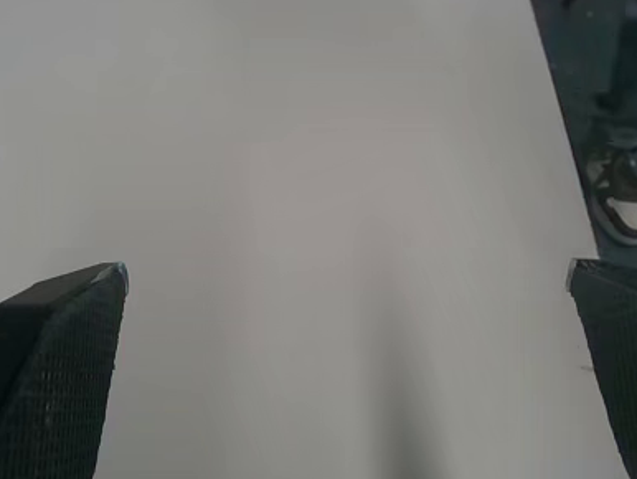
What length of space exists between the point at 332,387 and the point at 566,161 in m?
0.127

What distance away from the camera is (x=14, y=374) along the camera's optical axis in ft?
0.211

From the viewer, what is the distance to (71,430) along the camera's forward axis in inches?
3.02

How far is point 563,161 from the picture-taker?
233 millimetres

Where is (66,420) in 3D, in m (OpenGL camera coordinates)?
(-0.029, -0.021, -0.075)

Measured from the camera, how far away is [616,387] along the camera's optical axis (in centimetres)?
8.9

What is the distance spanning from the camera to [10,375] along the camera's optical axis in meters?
0.064

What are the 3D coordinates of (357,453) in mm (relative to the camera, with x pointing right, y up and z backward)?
(9, -51, -156)

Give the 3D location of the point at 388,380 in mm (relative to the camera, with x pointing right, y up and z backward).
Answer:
(18, -36, -168)

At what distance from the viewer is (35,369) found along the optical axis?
67mm

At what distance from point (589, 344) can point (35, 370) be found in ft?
0.246

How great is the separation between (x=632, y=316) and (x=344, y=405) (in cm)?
9.0

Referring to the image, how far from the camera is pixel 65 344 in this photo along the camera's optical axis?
75 mm

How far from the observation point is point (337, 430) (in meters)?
0.157

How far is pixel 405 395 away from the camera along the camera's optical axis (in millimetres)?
167
